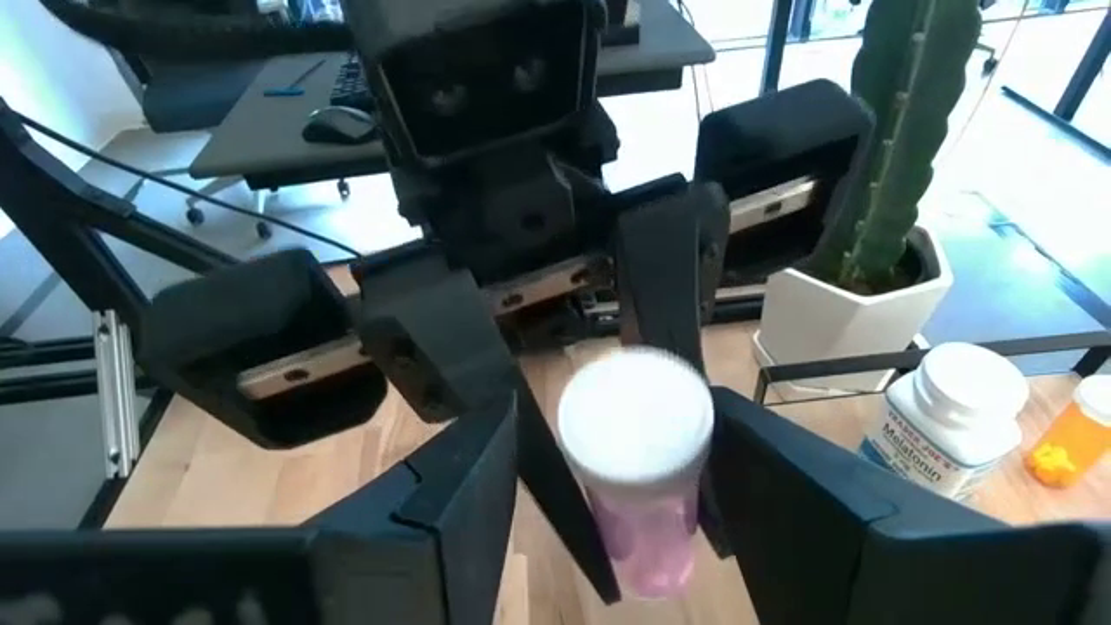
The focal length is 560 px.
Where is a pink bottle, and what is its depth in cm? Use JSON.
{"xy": [634, 401], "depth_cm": 9.6}
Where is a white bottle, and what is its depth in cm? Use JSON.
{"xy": [943, 434], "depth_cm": 24.4}
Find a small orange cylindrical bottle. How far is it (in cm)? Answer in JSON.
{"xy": [1073, 443], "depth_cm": 26.8}
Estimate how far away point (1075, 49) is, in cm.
281.7
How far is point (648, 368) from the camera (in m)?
0.10
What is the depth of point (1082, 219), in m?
1.99
